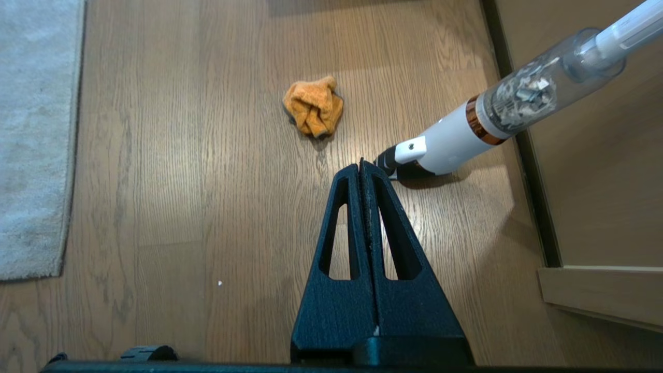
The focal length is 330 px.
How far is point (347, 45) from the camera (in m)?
0.729
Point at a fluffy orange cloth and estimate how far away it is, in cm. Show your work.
Position in the image: (312, 102)
Endpoints: (305, 81), (325, 134)
Apparent size = √((325 − 305)² + (134 − 81)²) = 57 px
Physical size ≈ 10.6 cm
Depth = focal length × physical size / apparent size = 330 × 10.6 / 57 = 61.4 cm
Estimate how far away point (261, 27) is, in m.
0.748
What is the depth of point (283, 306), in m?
0.603
